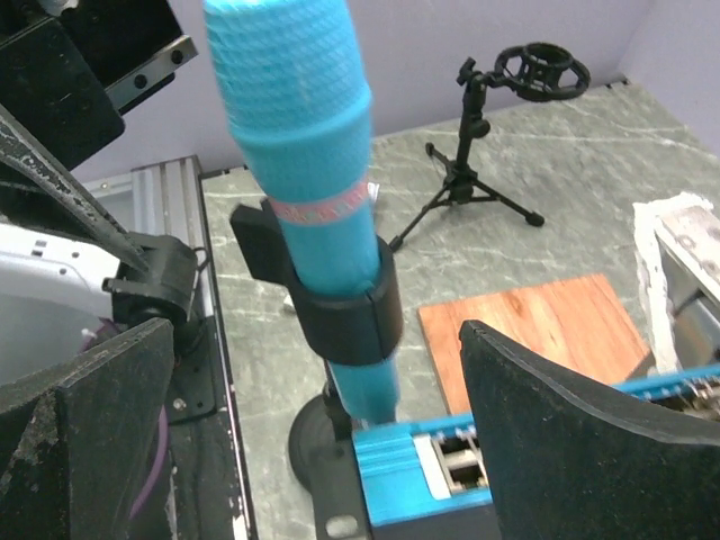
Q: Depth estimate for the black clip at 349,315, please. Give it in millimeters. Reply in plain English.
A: Depth: 185 mm.
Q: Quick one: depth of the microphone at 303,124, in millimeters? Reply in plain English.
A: The microphone at 303,124 sits about 133 mm away.
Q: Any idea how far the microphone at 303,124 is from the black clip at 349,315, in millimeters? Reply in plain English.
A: That's roughly 78 mm.
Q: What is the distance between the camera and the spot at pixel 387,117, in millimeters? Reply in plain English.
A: 758 mm, roughly.
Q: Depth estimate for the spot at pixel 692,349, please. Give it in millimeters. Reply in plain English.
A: The spot at pixel 692,349 sits about 285 mm away.
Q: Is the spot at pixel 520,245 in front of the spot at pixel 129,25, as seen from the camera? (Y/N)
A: N.
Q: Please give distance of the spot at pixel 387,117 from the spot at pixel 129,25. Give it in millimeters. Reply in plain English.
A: approx 598 mm
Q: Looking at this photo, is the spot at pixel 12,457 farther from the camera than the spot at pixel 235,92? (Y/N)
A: N.
